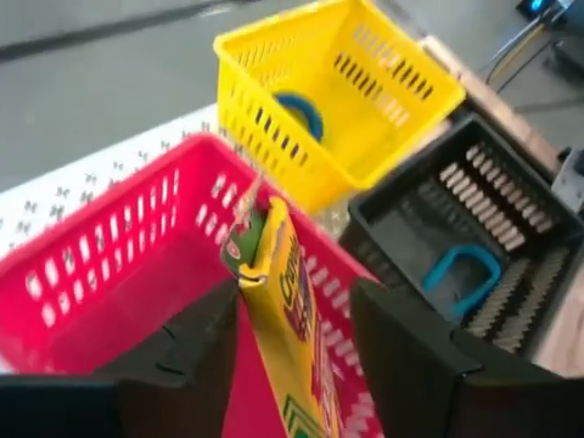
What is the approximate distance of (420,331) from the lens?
7.5 centimetres

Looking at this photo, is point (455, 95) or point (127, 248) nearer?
point (127, 248)

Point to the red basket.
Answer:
(101, 286)

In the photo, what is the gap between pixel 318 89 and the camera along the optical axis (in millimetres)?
328

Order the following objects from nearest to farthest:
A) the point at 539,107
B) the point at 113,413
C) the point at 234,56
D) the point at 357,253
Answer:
the point at 113,413
the point at 357,253
the point at 234,56
the point at 539,107

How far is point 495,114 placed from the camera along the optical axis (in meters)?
0.658

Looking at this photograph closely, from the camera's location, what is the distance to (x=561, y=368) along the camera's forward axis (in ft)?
1.526

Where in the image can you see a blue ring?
(295,116)

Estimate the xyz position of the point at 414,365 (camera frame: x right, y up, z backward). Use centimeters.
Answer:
(2.2, -2.7, -7.4)

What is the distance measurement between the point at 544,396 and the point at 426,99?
0.949ft

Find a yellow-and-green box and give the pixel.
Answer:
(284,303)

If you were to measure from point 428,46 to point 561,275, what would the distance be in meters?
0.559

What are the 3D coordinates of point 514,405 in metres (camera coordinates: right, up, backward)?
(0.028, -0.023, -0.051)

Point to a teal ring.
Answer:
[464, 274]

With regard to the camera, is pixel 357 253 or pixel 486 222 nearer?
pixel 357 253

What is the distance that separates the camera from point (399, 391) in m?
0.080

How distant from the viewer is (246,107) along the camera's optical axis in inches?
8.83

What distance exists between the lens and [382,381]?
0.087 m

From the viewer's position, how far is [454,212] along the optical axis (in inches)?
12.11

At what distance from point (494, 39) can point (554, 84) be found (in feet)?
1.709
